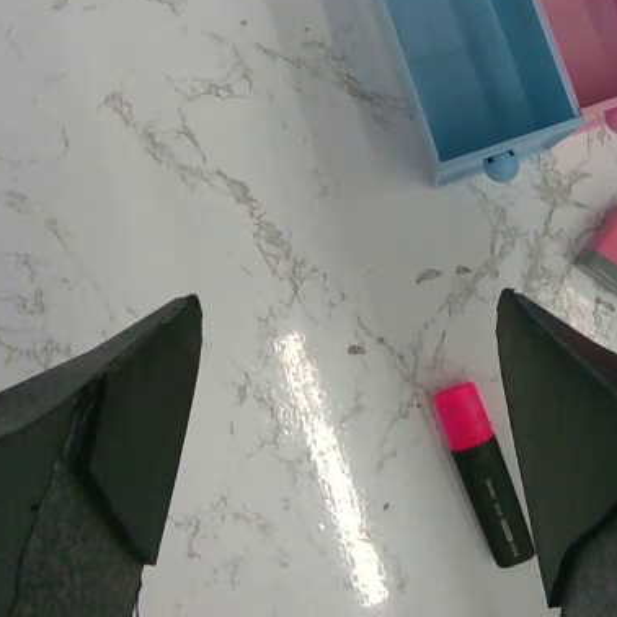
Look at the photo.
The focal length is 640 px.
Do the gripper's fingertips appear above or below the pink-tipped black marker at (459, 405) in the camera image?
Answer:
above
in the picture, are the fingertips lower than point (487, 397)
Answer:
no
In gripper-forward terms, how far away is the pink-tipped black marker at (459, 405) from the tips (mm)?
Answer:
73
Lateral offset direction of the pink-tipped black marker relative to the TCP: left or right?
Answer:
right
